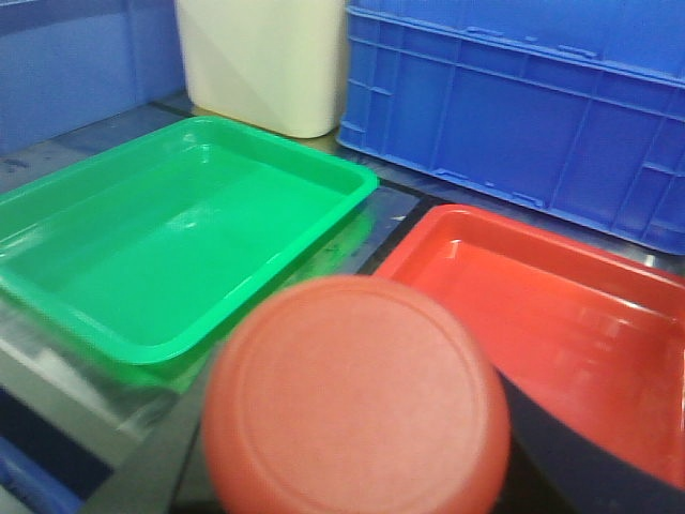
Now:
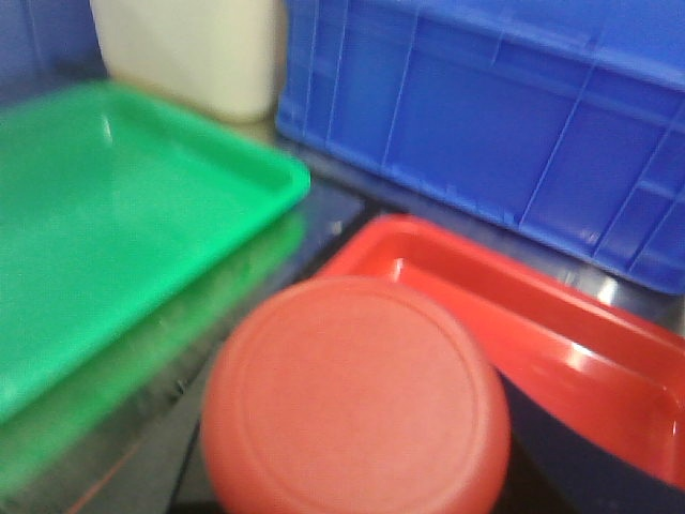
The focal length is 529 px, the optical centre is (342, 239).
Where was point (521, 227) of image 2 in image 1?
[551, 210]
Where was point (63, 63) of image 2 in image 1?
[157, 101]
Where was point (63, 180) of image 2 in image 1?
[182, 189]
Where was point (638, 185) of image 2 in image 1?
[643, 166]
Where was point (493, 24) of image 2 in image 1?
[520, 47]
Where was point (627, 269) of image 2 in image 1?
[640, 237]
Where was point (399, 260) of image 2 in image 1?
[455, 239]
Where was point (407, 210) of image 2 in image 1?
[455, 201]
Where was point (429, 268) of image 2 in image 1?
[479, 241]
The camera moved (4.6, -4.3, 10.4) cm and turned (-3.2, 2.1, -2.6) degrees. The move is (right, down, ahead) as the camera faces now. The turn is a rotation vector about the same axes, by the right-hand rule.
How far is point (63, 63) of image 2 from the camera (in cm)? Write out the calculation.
Same point in image 1: (157, 101)
Lens distortion: small
With the camera's turn undone = (157, 101) rotated by (3.2, -2.1, 2.6) degrees = (139, 58)
Disparity in x = 139 - 63 = 76 px
Pixels from centre = 139 - 342 = -203 px
Depth = (focal length * move right - pixels from centre * move ahead) / disparity = (529 * 4.6 - (-203) * 10.4) / 76 = (2433.4 - (-2111.2)) / 76 = 4544.6 / 76 = 59.8 cm
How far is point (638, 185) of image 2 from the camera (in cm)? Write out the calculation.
Same point in image 1: (643, 166)
Lens distortion: small
With the camera's turn undone = (643, 166) rotated by (3.2, -2.1, 2.6) degrees = (624, 151)
Disparity in y = 151 - 185 = -34 px
Pixels from centre = 151 - 239 = -88 px
Depth = (focal length * move down - pixels from centre * move ahead) / disparity = (529 * (-4.3) - (-88) * 10.4) / (-34) = (-2274.7 - (-915.2)) / (-34) = -1359.5 / (-34) = 40.0 cm
